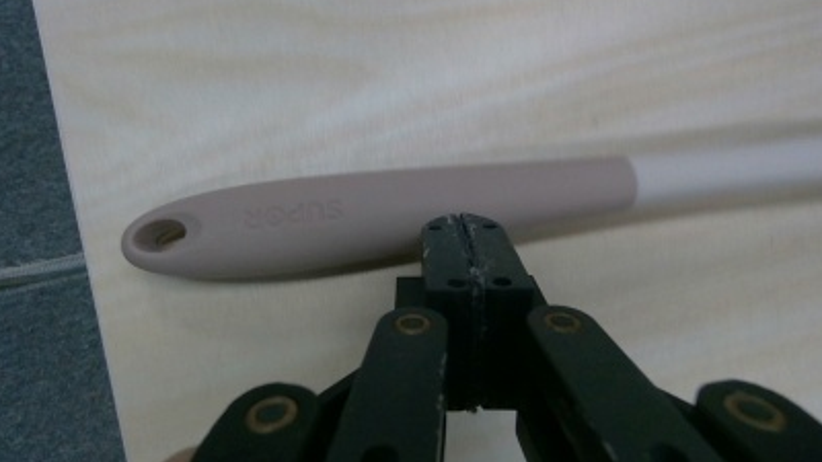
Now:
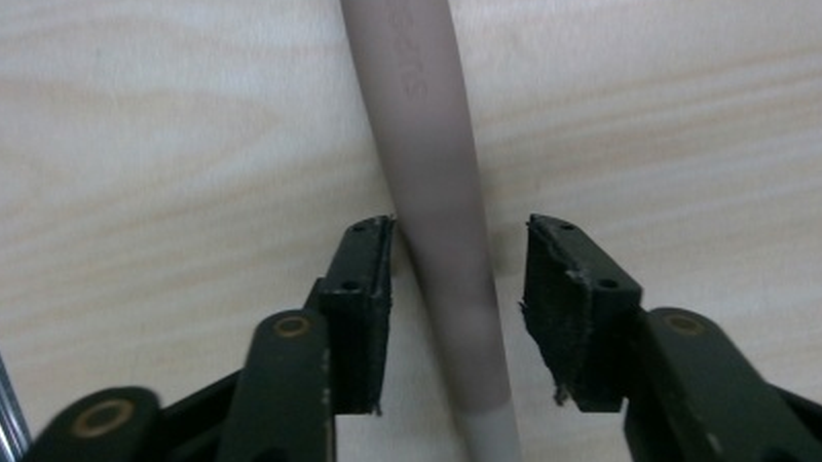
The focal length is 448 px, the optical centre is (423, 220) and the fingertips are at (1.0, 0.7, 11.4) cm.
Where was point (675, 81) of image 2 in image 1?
[693, 35]
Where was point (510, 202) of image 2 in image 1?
[572, 136]
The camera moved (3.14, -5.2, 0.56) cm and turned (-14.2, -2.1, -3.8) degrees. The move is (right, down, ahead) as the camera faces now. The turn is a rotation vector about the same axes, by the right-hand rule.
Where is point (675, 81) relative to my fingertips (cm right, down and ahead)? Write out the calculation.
In image 1: (693, 35)
Lens distortion: small
Without the rotation = (693, 35) rotated by (14.2, 2.1, 3.8) degrees = (776, -97)
Disparity in y = -97 - 81 = -178 px
Pixels from centre = -97 - 220 = -317 px
Depth = (focal length × move down - pixels from centre × move ahead) / disparity = (448 × (-5.2) - (-317) × 0.56) / (-178) = (-2329.6 - (-177.52)) / (-178) = -2152.08 / (-178) = 12.1 cm
Right of the camera = (x - centre x) × depth / focal length = (675 - 423) × 12.1 / 448 = 6.8 cm
Down from the camera = (y - centre y) × depth / focal length = (81 - 220) × 12.1 / 448 = -3.8 cm
Offset = (right, down, depth) - fingertips = (6.8, -3.8, 12.1) - (1.0, 0.7, 11.4) = (5.8, -4.5, 0.7) cm
If I closed now, would that point be between the fingertips? no
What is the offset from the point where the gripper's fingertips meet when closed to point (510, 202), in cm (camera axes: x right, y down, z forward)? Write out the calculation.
In image 1: (572, 136)
Lens distortion: small
Without the rotation = (572, 136) rotated by (14.2, 2.1, 3.8) degrees = (613, 23)
Disparity in y = 23 - 202 = -179 px
Pixels from centre = 23 - 220 = -197 px
Depth = (focal length × move down - pixels from centre × move ahead) / disparity = (448 × (-5.2) - (-197) × 0.56) / (-179) = (-2329.6 - (-110.32)) / (-179) = -2219.28 / (-179) = 12.4 cm
Right of the camera = (x - centre x) × depth / focal length = (510 - 423) × 12.4 / 448 = 2.4 cm
Down from the camera = (y - centre y) × depth / focal length = (202 - 220) × 12.4 / 448 = -0.5 cm
Offset = (right, down, depth) - fingertips = (2.4, -0.5, 12.4) - (1.0, 0.7, 11.4) = (1.4, -1.2, 1.0) cm
If I closed now, would that point be between the fingertips? maybe
